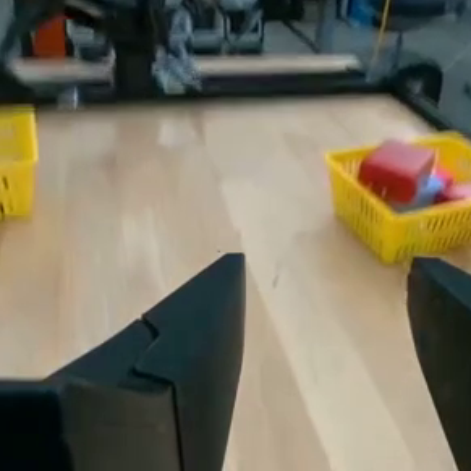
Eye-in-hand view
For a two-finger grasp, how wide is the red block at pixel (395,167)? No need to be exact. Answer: 0.05 meters.
